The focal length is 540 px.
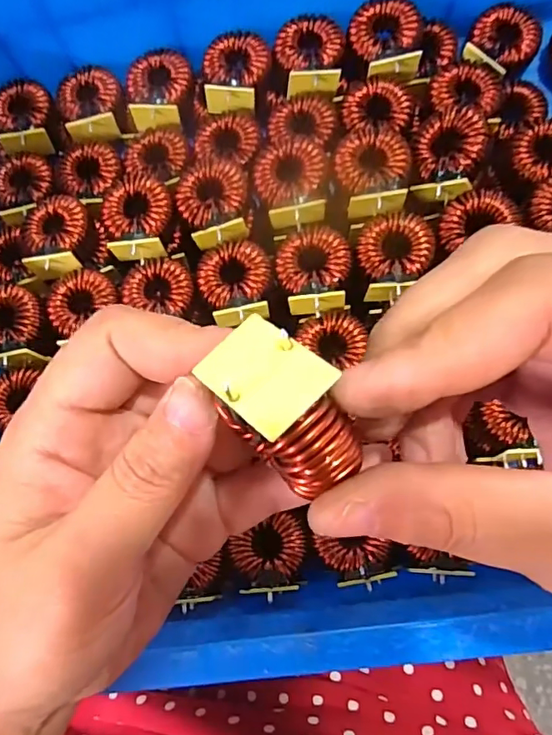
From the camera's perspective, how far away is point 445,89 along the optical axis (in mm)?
295

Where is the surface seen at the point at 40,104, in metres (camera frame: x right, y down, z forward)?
(-0.132, -0.143, 0.304)

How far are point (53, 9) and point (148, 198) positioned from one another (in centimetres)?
10.4

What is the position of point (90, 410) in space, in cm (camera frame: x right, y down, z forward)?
(-4.8, 1.2, 13.5)

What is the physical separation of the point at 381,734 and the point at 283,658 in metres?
0.207

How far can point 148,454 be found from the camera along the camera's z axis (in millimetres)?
126

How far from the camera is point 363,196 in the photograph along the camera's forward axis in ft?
0.872

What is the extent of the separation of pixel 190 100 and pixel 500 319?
263 mm

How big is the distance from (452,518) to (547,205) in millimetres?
207

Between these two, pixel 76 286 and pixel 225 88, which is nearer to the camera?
pixel 76 286

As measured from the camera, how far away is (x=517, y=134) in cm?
29.2

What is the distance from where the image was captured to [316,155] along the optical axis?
27.1cm

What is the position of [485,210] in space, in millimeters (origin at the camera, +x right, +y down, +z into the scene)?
(94, -70, 265)

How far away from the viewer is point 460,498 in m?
0.110

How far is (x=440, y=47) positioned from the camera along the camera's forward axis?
0.315 metres

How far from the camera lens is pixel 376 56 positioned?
0.297 meters

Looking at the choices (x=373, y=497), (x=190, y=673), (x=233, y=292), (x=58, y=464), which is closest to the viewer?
(x=373, y=497)

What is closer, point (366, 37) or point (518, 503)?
point (518, 503)

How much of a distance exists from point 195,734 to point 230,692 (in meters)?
0.051

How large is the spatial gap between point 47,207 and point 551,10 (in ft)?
0.972

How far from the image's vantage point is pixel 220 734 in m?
0.335

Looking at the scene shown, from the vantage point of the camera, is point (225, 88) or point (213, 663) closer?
point (213, 663)

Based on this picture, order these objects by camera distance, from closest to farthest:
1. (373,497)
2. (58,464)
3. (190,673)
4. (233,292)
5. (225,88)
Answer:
(373,497) → (58,464) → (190,673) → (233,292) → (225,88)
